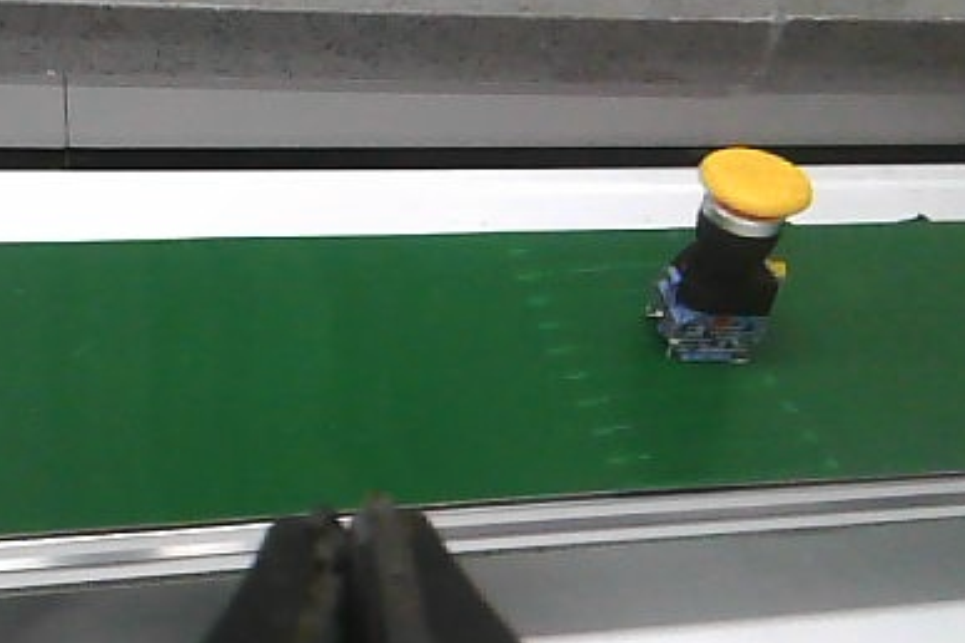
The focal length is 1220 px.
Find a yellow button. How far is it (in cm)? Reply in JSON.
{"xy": [756, 183], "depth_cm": 42.5}
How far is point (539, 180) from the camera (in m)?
0.683
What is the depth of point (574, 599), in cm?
45.3
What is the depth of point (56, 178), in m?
0.636
